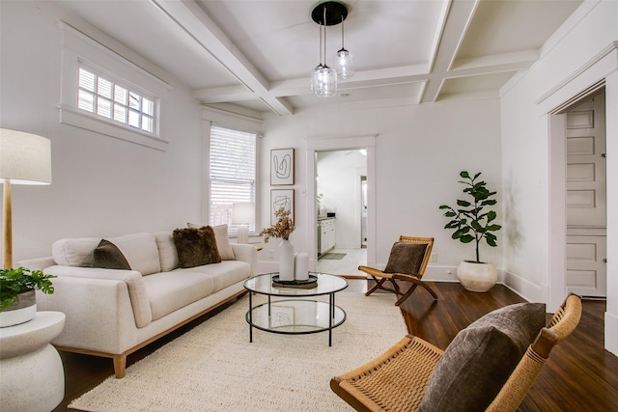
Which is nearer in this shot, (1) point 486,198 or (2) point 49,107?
(2) point 49,107

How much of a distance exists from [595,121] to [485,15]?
2.16 metres

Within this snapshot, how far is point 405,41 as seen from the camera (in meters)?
3.07

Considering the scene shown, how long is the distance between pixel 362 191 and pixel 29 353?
803 centimetres

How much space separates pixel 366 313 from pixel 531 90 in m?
3.18

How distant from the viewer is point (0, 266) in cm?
214

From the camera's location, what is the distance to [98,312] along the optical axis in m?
1.85

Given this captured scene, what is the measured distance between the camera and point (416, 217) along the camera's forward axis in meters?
4.59

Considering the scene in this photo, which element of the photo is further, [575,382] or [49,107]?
[49,107]

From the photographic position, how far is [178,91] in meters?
4.07

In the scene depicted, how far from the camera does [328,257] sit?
22.8 ft

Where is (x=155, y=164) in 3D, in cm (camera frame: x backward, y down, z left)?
(-367, -51, 188)

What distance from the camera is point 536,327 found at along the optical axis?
3.34 ft

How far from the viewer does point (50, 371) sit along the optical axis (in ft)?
5.05

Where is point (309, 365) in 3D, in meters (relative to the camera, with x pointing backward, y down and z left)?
(-2.01, 1.08, 0.00)

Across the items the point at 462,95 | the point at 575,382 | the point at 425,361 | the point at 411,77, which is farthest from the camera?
the point at 462,95

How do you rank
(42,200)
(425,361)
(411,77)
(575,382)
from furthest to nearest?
(411,77) > (42,200) > (575,382) > (425,361)

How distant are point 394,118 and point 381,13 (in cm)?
218

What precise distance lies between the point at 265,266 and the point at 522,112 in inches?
168

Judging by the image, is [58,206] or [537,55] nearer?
[58,206]

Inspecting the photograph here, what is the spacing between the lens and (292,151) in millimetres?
5055

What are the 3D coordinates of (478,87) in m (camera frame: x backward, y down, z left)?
(-4.25, -1.69, -2.42)

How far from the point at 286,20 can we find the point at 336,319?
2.72 metres
